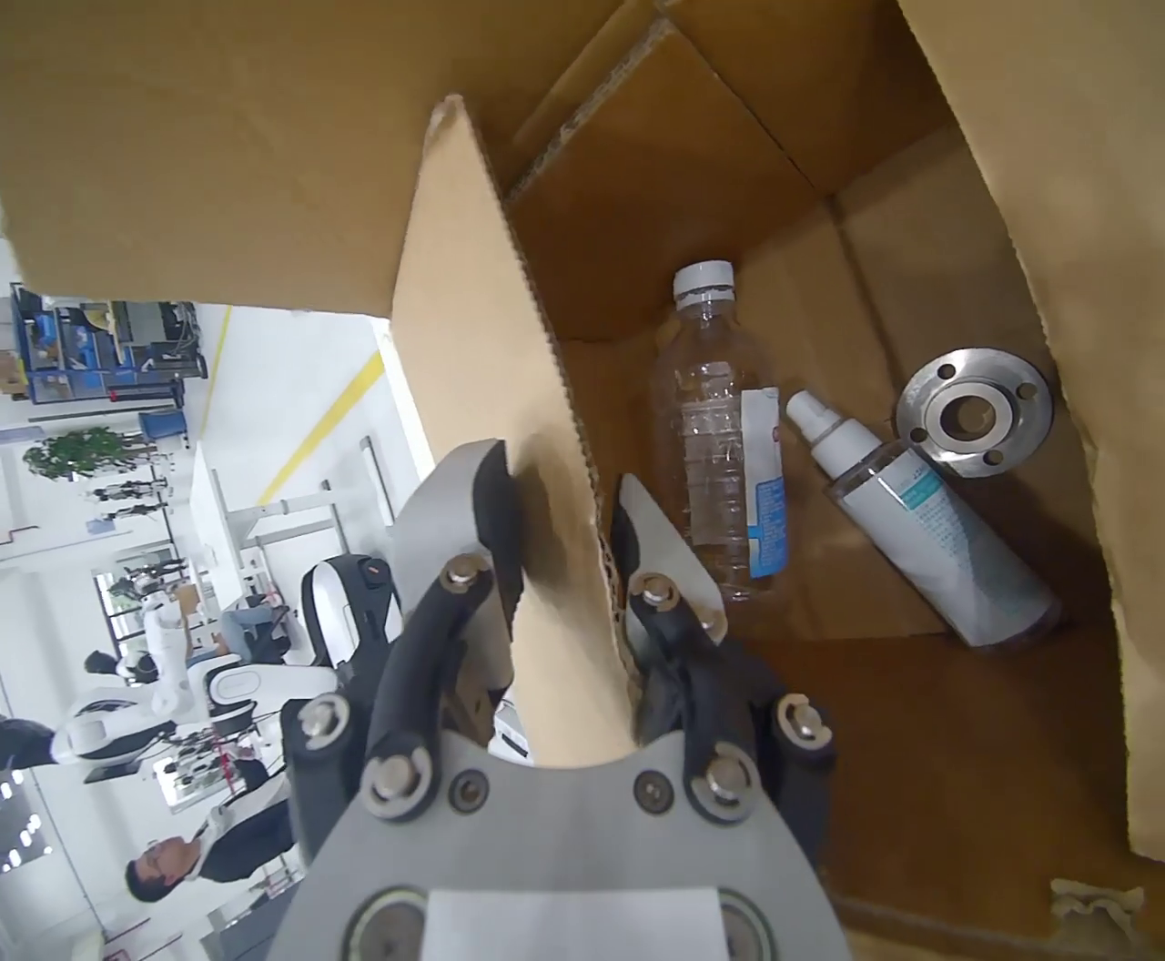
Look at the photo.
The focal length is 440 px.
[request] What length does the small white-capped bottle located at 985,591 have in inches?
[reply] 5.5in
